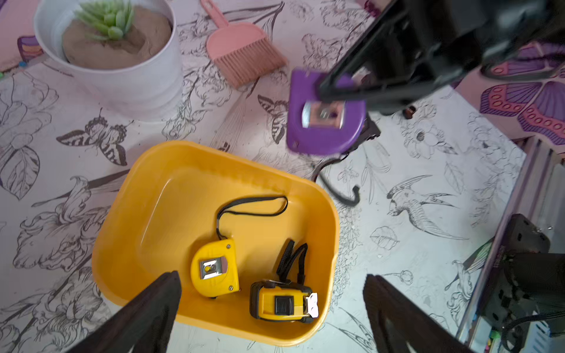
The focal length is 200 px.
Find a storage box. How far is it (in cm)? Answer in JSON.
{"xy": [146, 189], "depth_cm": 24.0}
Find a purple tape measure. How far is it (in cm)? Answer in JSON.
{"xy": [324, 138], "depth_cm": 16.7}
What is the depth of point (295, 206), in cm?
29.5
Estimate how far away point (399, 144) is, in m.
0.365
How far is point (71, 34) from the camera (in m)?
0.203
